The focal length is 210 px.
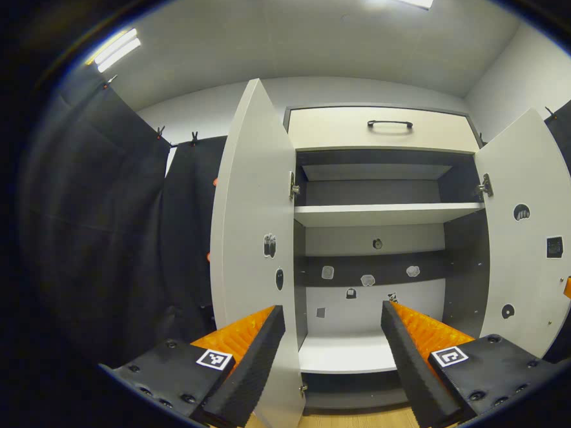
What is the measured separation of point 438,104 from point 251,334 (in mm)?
2266

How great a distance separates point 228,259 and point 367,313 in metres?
0.61

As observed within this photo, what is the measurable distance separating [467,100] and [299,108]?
85.24 inches

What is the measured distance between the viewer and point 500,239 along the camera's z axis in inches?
8.94

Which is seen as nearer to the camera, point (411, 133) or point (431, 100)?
point (411, 133)

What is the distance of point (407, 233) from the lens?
57.6cm

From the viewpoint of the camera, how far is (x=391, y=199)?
2.008 ft

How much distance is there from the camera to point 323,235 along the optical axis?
661 mm

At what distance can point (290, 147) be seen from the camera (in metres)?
0.39

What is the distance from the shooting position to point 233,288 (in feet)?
0.56

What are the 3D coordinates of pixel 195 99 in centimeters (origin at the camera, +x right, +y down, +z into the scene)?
(-105.1, -135.0, 175.1)

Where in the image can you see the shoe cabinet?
(381,215)

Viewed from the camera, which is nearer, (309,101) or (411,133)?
(411,133)

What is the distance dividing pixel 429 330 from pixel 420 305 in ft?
2.04

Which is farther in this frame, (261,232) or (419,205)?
(419,205)

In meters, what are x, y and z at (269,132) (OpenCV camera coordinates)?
(-0.027, -0.131, 0.276)

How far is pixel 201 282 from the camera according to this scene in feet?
2.86

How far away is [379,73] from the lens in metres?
1.40
